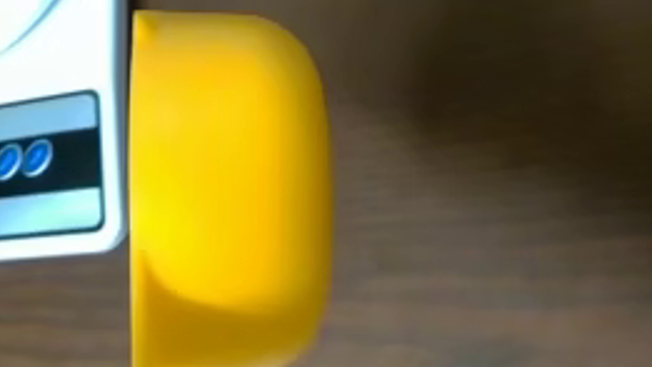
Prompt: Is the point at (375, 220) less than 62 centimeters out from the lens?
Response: yep

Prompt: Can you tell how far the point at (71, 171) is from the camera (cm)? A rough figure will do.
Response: around 30 centimeters

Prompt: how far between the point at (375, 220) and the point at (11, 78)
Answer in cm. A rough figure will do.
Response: around 15 centimeters

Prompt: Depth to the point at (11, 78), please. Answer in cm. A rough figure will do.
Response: around 31 centimeters

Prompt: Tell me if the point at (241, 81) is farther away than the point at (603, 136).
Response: nope

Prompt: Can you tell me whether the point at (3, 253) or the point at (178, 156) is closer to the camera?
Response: the point at (178, 156)

